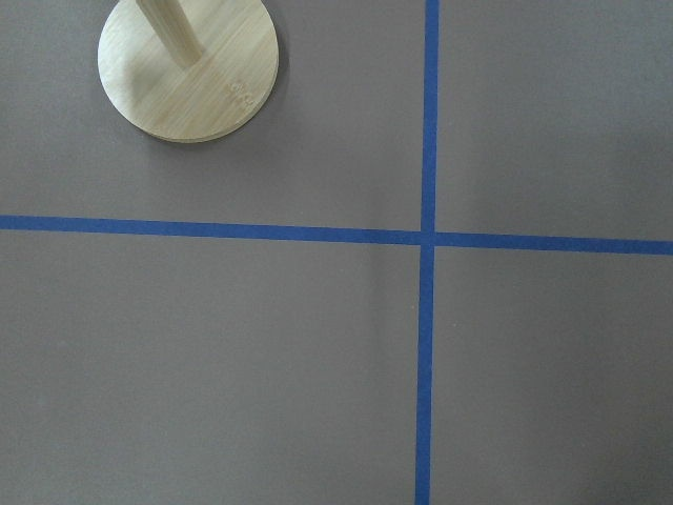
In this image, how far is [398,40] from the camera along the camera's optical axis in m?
0.359

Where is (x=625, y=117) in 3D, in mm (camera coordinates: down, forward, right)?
(-100, 353, 209)

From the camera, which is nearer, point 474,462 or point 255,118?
point 474,462

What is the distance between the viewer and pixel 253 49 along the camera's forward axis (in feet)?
1.133

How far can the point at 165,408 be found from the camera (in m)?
0.335

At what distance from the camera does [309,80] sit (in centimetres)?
35.6

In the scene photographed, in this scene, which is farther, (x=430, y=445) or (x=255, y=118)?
(x=255, y=118)

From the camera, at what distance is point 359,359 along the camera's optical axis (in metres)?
0.338

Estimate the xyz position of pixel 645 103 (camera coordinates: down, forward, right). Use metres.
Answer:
(-0.110, 0.354, 0.224)

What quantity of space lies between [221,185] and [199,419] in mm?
163

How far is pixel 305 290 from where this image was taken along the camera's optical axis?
0.342 meters

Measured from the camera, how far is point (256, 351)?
33.8cm

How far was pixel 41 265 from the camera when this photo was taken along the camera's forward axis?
34.4 centimetres

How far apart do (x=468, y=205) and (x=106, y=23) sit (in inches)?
11.37

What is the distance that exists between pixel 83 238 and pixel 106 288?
0.131ft

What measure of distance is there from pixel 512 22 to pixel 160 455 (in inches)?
15.62

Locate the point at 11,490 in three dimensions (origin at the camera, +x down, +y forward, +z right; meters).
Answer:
(0.160, 0.330, -0.222)

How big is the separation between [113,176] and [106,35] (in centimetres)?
10.0

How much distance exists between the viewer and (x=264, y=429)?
33.4 centimetres

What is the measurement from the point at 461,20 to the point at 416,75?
0.054 metres
